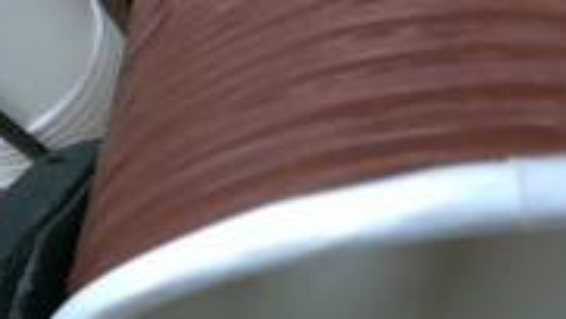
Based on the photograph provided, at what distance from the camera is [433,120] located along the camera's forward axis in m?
0.049

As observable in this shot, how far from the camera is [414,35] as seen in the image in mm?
53

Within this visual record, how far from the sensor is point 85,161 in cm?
9.3

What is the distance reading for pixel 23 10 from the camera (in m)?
0.200

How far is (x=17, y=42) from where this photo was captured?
0.661ft

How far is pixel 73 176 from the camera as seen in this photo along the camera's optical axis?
89 mm

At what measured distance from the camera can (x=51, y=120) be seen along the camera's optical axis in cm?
22.4

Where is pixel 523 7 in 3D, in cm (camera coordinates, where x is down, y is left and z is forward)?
(-1.3, -2.0, 5.5)

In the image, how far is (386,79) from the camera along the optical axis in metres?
0.051

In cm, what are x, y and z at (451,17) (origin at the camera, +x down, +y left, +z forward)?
(-1.1, -1.4, 5.3)

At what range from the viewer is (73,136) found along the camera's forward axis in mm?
236

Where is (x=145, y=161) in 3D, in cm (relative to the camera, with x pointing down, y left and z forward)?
(0.0, 1.2, 6.3)
